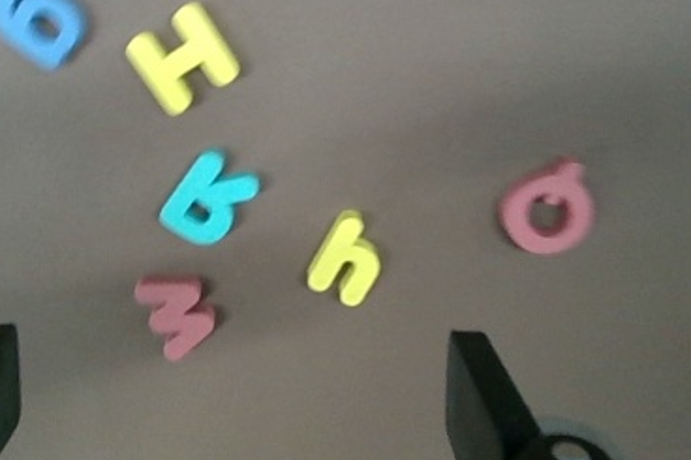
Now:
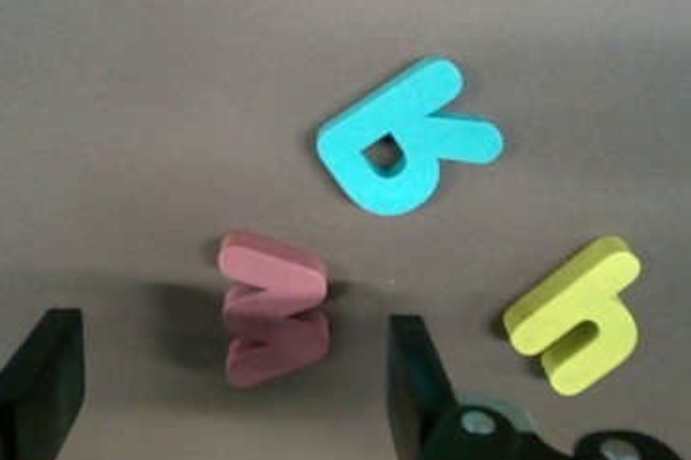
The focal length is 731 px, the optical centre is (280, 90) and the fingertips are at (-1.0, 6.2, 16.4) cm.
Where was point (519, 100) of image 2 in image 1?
[259, 157]
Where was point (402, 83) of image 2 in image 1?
[190, 171]
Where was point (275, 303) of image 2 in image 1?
[175, 308]
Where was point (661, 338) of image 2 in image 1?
[398, 253]
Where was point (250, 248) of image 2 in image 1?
[150, 283]
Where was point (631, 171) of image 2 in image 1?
[338, 172]
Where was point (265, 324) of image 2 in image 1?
[175, 321]
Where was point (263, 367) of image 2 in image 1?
[183, 346]
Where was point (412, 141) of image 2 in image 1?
[209, 200]
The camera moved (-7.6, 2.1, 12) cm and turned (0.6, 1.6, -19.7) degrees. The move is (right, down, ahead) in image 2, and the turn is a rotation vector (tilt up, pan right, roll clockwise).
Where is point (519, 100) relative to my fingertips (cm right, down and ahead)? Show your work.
Same point in image 1: (259, 157)
Lens distortion: small
Corrected for the turn = (259, 157) rotated by (-0.6, -1.6, 19.7) degrees = (216, 150)
Shift in x = 216 - 519 = -303 px
Pixels from centre = 216 - 280 = -64 px
Depth = (focal length · move right - pixels from centre · move ahead) / shift = (731 · (-7.6) - (-64) · 12) / (-303) = (-5555.6 - (-768)) / (-303) = -4787.6 / (-303) = 15.8 cm
Right of the camera = (x - centre x) · depth / focal length = (519 - 280) · 15.8 / 731 = 5.2 cm
Down from the camera = (y - centre y) · depth / focal length = (100 - 90) · 15.8 / 731 = 0.2 cm
Offset = (right, down, depth) - fingertips = (5.2, 0.2, 15.8) - (-1.0, 6.2, 16.4) = (6.2, -6.0, -0.6) cm
Between the fingers? no
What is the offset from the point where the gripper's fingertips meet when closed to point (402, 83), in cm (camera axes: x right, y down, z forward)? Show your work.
Same point in image 1: (190, 171)
Lens distortion: small
Corrected for the turn = (190, 171) rotated by (-0.6, -1.6, 19.7) degrees = (146, 140)
Shift in x = 146 - 402 = -256 px
Pixels from centre = 146 - 280 = -134 px
Depth = (focal length · move right - pixels from centre · move ahead) / shift = (731 · (-7.6) - (-134) · 12) / (-256) = (-5555.6 - (-1608)) / (-256) = -3947.6 / (-256) = 15.4 cm
Right of the camera = (x - centre x) · depth / focal length = (402 - 280) · 15.4 / 731 = 2.6 cm
Down from the camera = (y - centre y) · depth / focal length = (83 - 90) · 15.4 / 731 = -0.1 cm
Offset = (right, down, depth) - fingertips = (2.6, -0.1, 15.4) - (-1.0, 6.2, 16.4) = (3.6, -6.3, -1.0) cm
Between the fingers? no
